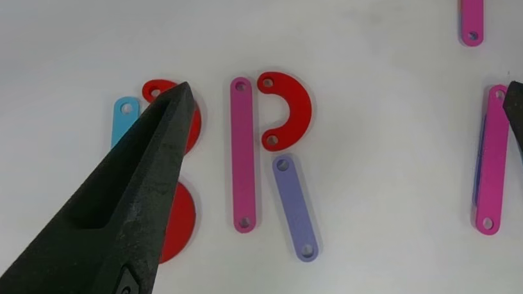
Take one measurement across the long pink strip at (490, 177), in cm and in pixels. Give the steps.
Real size ≈ 13.0 cm
Opposite edges: (486, 234), (499, 85)
Size in pixels = √((499 - 486)² + (234 - 85)²) = 150 px
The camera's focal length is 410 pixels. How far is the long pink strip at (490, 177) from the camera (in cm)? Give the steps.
Depth = focal length × real size / size in pixels = 410 × 13.0 / 150 = 35.5 cm
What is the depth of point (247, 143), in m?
0.345
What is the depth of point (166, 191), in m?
0.099
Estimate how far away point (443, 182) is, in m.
0.353
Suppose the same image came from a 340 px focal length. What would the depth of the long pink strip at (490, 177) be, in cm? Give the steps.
Depth = focal length × real size / size in pixels = 340 × 13.0 / 150 = 29.5 cm
